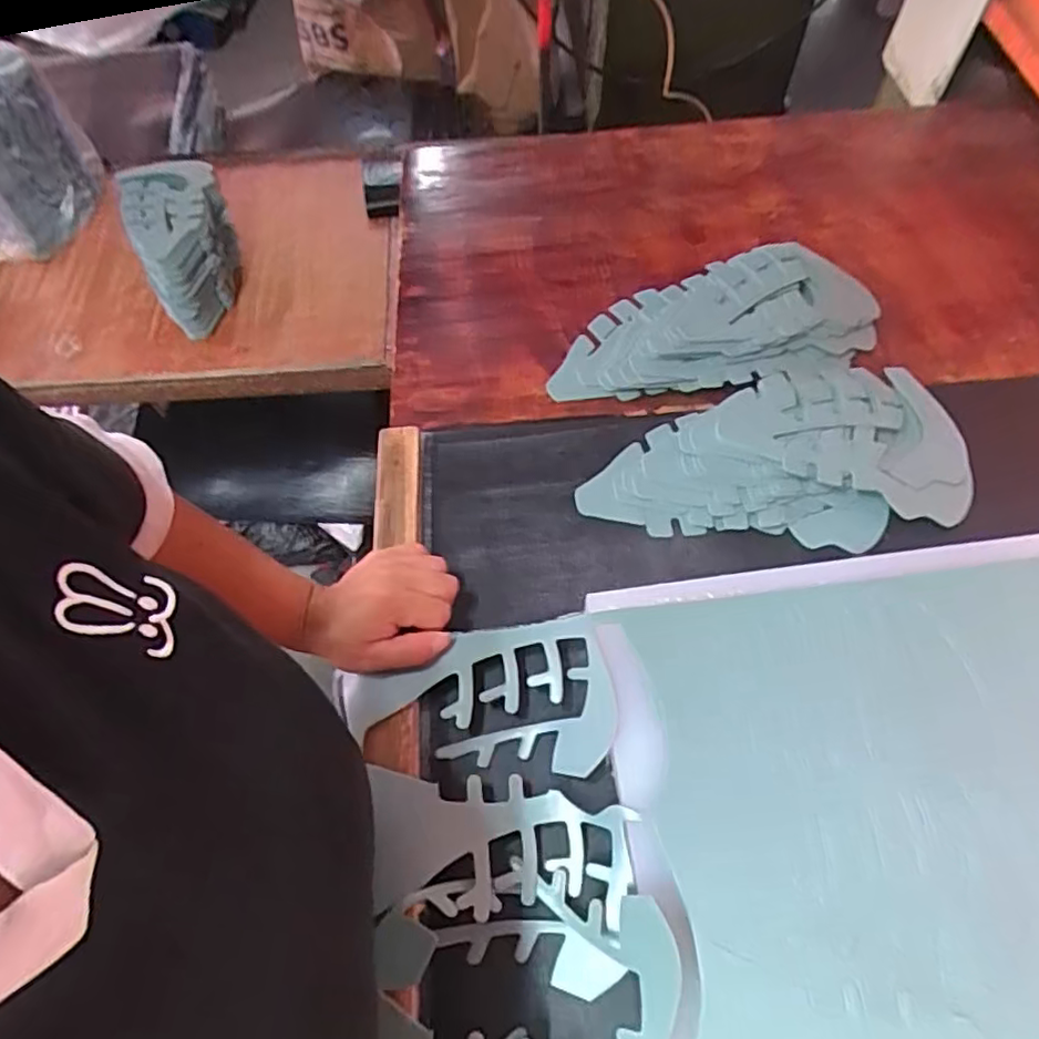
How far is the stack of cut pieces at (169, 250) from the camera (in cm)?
92.1
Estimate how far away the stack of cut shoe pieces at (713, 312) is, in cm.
62.1
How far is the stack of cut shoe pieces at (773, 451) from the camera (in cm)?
54.3
